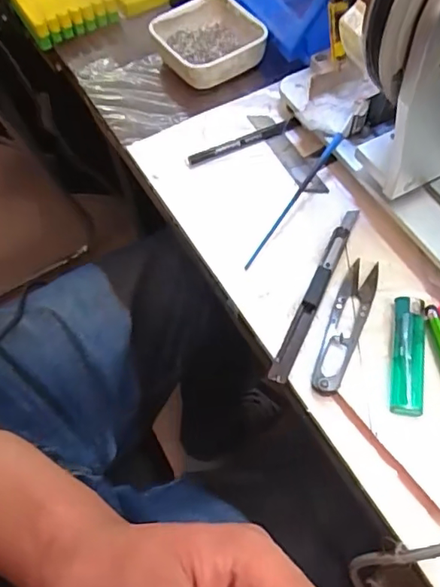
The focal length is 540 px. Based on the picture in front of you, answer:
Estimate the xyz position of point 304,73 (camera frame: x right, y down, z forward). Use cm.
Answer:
(6.9, -17.8, 44.3)

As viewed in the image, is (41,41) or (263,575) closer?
(263,575)

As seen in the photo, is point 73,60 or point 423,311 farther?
point 73,60

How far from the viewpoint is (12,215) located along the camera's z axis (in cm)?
162.0

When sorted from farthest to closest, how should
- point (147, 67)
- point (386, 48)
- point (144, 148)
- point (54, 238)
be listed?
1. point (54, 238)
2. point (147, 67)
3. point (144, 148)
4. point (386, 48)

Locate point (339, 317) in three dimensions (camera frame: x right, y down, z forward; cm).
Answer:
(7.8, 1.6, 35.1)

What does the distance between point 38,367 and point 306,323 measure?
0.788ft

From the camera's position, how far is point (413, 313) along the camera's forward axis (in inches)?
13.42

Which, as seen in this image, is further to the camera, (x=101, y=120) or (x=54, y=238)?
(x=54, y=238)

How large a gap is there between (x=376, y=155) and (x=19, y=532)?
31.0 cm

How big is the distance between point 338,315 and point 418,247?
0.074m

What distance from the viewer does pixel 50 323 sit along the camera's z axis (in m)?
0.487

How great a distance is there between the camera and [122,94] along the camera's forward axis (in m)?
0.485

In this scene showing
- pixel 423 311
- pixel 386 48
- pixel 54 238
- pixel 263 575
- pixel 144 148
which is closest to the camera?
pixel 263 575

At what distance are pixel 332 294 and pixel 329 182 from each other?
4.05 inches

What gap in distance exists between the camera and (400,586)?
81.2 centimetres

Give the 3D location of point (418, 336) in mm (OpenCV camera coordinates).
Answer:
(125, 27, 333)

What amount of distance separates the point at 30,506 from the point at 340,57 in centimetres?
35.5

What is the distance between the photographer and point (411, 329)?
0.336 meters

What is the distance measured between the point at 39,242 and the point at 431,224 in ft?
4.655

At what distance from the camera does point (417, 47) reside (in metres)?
0.271

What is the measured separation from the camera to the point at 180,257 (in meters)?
0.548

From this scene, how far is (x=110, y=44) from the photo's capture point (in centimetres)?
52.3
